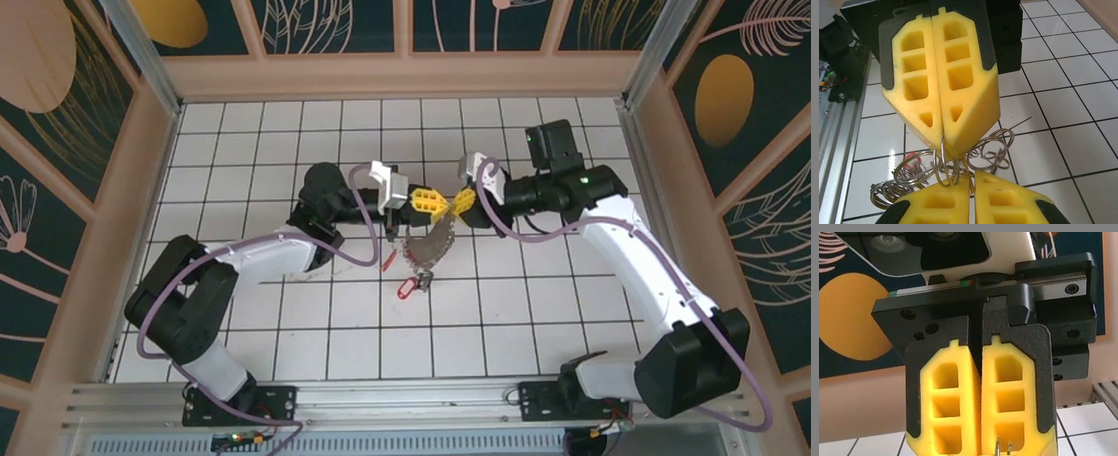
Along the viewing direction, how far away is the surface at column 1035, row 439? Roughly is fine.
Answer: approx. 0.10 metres
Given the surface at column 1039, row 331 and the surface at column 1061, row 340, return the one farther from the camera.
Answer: the surface at column 1061, row 340
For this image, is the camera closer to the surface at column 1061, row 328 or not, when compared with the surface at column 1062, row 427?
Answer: yep
